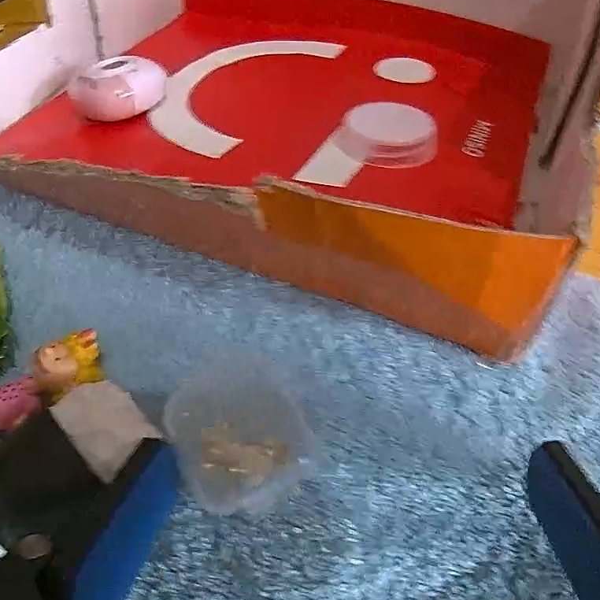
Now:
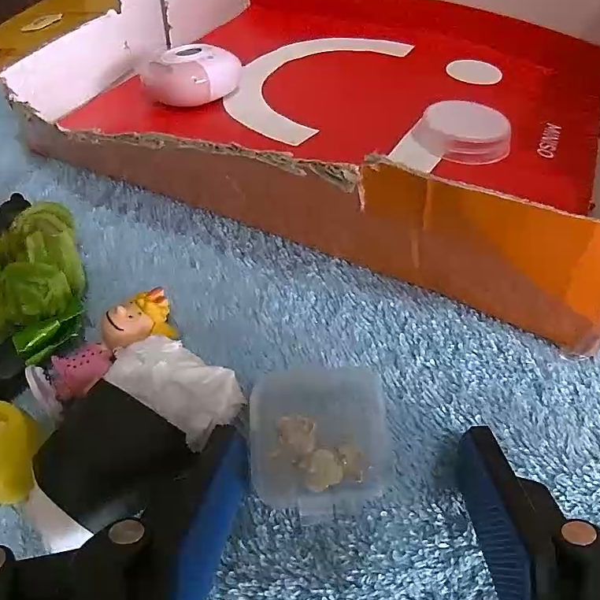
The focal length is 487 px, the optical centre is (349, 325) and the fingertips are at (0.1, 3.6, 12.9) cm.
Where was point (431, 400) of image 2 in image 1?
[344, 415]
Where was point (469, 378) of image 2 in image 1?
[383, 392]
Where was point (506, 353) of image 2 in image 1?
[421, 366]
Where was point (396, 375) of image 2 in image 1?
[309, 391]
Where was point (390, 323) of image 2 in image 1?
[304, 338]
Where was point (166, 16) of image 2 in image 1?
[97, 28]
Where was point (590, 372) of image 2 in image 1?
[513, 379]
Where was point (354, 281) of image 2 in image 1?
[270, 296]
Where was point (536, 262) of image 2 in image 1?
[445, 274]
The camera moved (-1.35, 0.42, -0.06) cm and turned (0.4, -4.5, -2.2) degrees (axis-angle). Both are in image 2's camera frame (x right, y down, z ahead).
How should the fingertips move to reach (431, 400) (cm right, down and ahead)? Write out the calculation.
Match in image 1: (344, 415)
Lens distortion: small
With the camera's turn undone = (344, 415) rotated by (-0.4, 4.5, 2.2) degrees = (379, 419)
Shift in x = 379 - 431 = -52 px
Pixels from centre = 379 - 349 = 30 px
Depth = (focal length · move right - pixels from centre · move ahead) / shift = (487 · (-1.35) - 30 · (-0.06)) / (-52) = (-657.45 - (-1.8)) / (-52) = -655.65 / (-52) = 12.6 cm
Right of the camera = (x - centre x) · depth / focal length = (431 - 349) · 12.6 / 487 = 2.1 cm
Down from the camera = (y - centre y) · depth / focal length = (400 - 325) · 12.6 / 487 = 1.9 cm
From the fingertips = (right, down, depth) - fingertips = (2.1, 1.9, 12.6) - (0.1, 3.6, 12.9) = (2.0, -1.7, -0.3) cm
Between the fingers? maybe
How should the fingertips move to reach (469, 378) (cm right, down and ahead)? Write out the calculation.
Match in image 1: (383, 392)
Lens distortion: small
With the camera's turn undone = (383, 392) rotated by (-0.4, 4.5, 2.2) degrees = (419, 398)
Shift in x = 419 - 469 = -50 px
Pixels from centre = 419 - 349 = 70 px
Depth = (focal length · move right - pixels from centre · move ahead) / shift = (487 · (-1.35) - 70 · (-0.06)) / (-50) = (-657.45 - (-4.2)) / (-50) = -653.25 / (-50) = 13.1 cm
Right of the camera = (x - centre x) · depth / focal length = (469 - 349) · 13.1 / 487 = 3.2 cm
Down from the camera = (y - centre y) · depth / focal length = (378 - 325) · 13.1 / 487 = 1.4 cm
From the fingertips = (right, down, depth) - fingertips = (3.2, 1.4, 13.1) - (0.1, 3.6, 12.9) = (3.1, -2.2, 0.2) cm
Between the fingers? no
